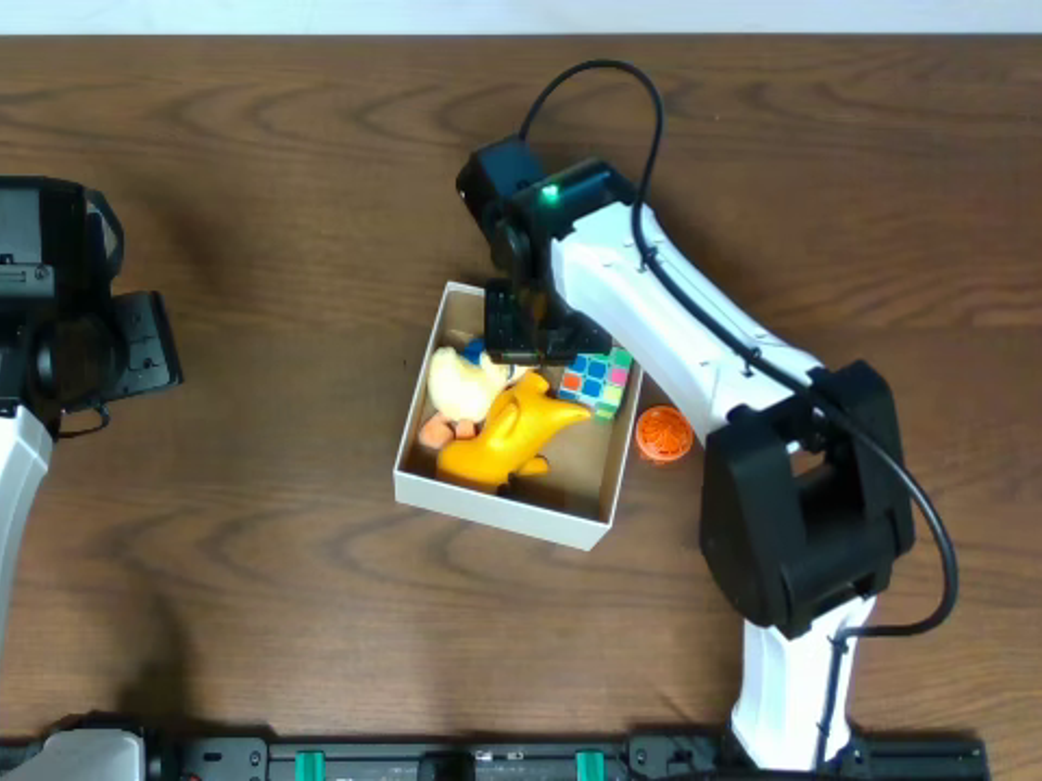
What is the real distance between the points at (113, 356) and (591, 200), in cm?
31.5
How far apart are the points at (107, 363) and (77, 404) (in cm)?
6.2
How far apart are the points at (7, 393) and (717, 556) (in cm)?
37.7
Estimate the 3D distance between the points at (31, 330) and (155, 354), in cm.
17.9
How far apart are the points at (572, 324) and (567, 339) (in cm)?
2.9
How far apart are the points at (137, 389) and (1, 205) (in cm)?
16.6
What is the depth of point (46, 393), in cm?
49.6
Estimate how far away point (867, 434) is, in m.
0.487
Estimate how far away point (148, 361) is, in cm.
65.5
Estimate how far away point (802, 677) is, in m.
0.576
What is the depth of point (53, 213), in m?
0.549
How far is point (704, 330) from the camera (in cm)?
53.2
